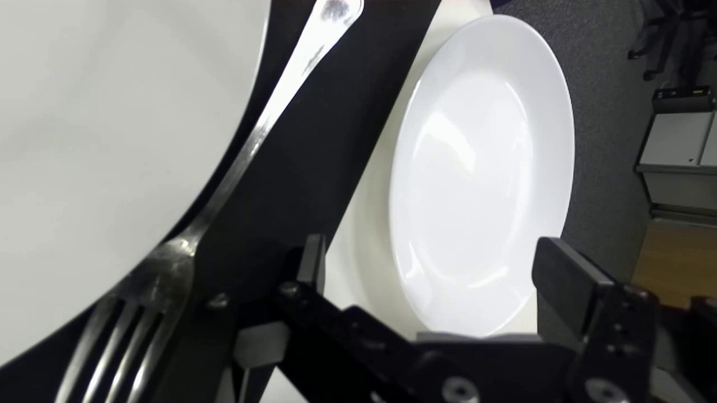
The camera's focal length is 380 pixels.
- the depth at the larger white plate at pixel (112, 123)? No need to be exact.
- That's 11 cm.
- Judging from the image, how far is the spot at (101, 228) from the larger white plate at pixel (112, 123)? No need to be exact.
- Somewhere around 3 cm.
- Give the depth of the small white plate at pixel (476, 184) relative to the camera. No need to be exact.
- 25 cm or so.
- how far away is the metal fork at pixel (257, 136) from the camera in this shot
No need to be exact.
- About 14 cm.
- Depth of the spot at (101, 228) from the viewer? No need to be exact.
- It's 10 cm away.
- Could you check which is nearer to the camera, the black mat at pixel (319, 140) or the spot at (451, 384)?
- That would be the spot at (451, 384).
